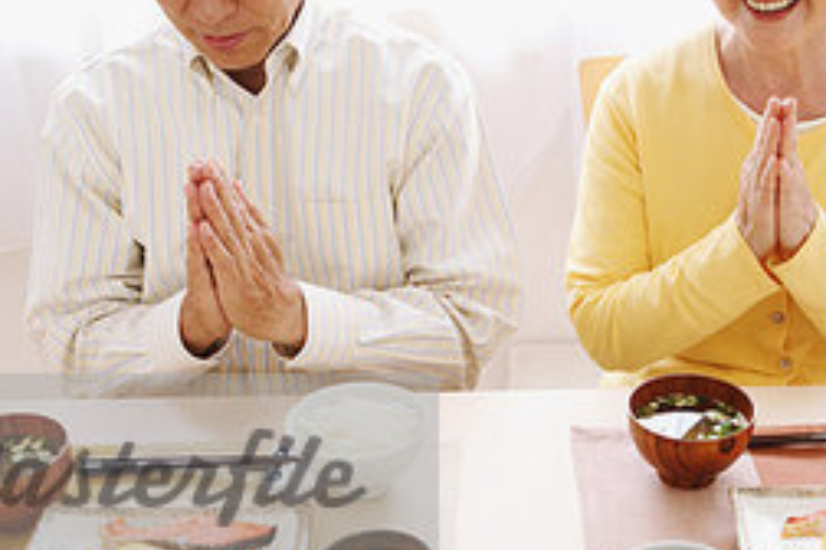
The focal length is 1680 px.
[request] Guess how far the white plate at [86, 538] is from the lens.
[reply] 1.23 m, roughly.
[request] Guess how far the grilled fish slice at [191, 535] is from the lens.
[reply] 1.22 m, roughly.
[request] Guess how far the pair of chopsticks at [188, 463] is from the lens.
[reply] 1.30 m, roughly.
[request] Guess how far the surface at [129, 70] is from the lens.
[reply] 1.50 m, roughly.
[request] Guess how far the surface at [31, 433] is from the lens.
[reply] 1.29 m, roughly.
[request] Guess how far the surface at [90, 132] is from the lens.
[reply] 1.49 m, roughly.
